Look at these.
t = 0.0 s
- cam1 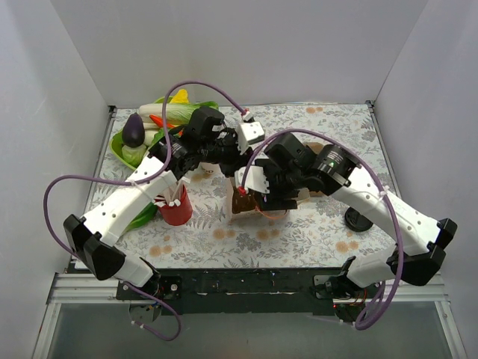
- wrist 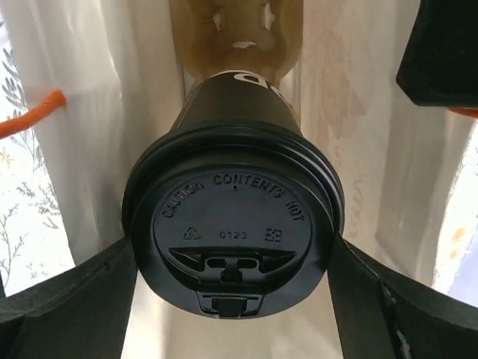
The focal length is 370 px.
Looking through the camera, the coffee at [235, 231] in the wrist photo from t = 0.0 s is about 13 cm away.
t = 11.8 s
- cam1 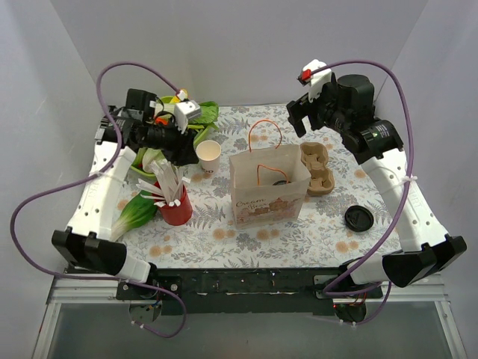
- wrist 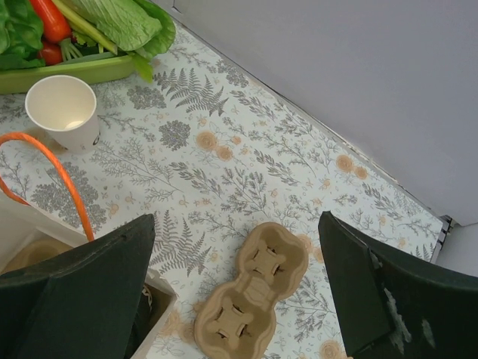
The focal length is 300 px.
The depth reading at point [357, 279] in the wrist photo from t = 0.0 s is 11 cm.
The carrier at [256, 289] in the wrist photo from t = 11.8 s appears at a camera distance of 43 cm.
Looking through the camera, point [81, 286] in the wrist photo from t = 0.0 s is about 9 cm away.
